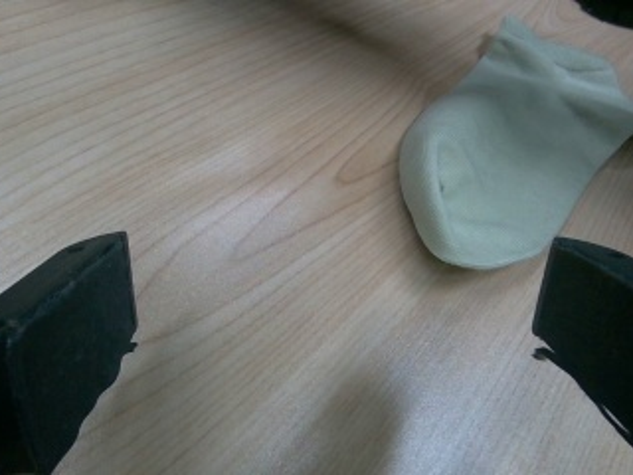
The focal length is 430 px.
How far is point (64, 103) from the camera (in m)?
0.141
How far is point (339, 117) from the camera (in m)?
0.171
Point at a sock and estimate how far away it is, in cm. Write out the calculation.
Pixel: (505, 149)
Endpoints: (454, 91), (570, 209)
Span in pixels = sqrt((570 - 454)^2 + (209 - 91)^2) = 165 px
Real span: about 7.1 cm
Depth = focal length * real span / span in pixels = 430 * 7.1 / 165 = 18.5 cm
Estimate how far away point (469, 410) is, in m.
0.118
